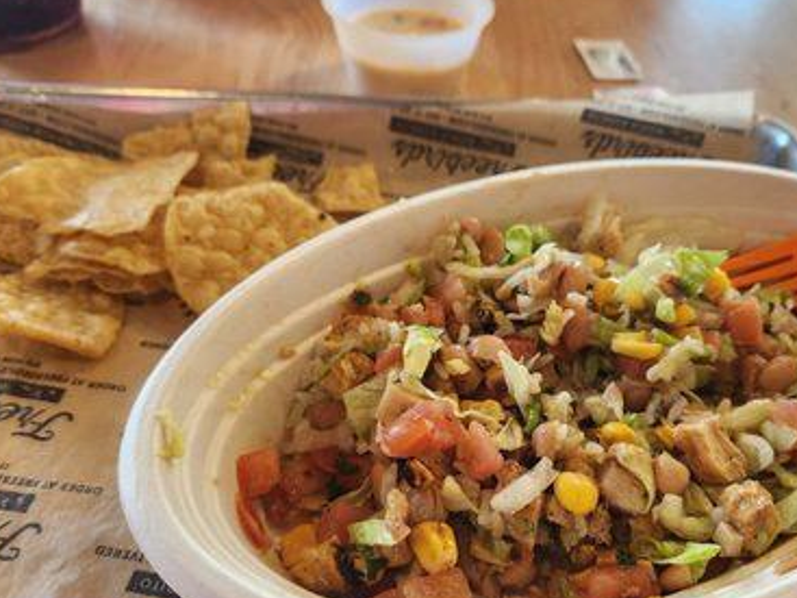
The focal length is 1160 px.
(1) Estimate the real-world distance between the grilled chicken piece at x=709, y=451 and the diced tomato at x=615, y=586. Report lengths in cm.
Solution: 4.4 centimeters
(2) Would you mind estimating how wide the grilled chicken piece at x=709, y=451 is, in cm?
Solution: 1.2 centimeters
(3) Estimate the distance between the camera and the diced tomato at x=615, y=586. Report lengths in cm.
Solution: 28.5 centimeters
